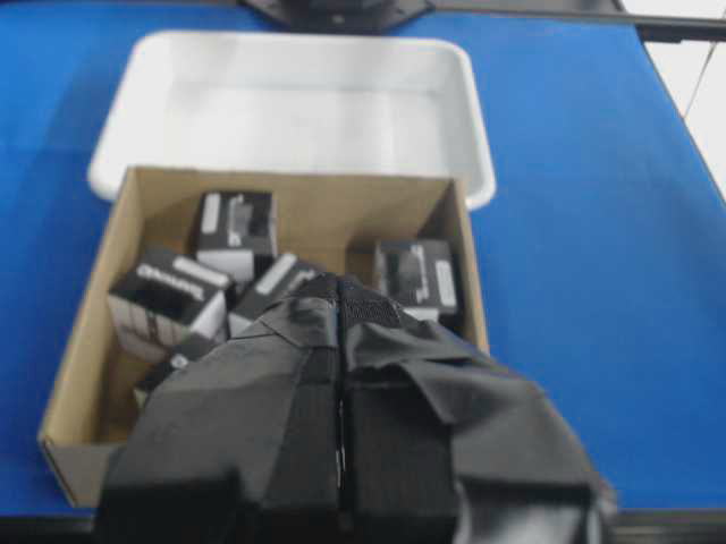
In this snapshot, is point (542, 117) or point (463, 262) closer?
point (463, 262)

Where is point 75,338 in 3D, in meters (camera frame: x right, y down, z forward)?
(-0.133, 0.035, 0.350)

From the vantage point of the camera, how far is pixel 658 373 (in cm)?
42.4

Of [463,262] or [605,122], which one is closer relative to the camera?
[463,262]

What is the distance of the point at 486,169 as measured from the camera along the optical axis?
19.66 inches

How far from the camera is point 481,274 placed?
47.2cm

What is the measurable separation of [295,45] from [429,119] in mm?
126

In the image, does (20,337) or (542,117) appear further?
(542,117)

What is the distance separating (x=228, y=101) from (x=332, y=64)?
0.303 feet

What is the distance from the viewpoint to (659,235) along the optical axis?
0.505m

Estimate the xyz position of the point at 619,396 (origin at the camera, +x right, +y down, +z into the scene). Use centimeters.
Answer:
(15.4, 7.4, 41.2)

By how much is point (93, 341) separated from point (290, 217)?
5.95 inches

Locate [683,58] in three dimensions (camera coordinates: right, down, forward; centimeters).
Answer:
(31.9, -20.1, 68.8)

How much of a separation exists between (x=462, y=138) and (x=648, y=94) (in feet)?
0.649

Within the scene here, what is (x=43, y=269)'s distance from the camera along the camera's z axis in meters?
0.457

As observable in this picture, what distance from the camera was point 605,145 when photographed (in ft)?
1.874

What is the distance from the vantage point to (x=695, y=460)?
386mm

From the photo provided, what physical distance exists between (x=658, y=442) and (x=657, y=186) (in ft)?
0.736

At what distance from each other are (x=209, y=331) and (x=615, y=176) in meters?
0.334

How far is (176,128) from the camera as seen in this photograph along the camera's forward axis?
0.564 meters

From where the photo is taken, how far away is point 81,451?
0.321 metres
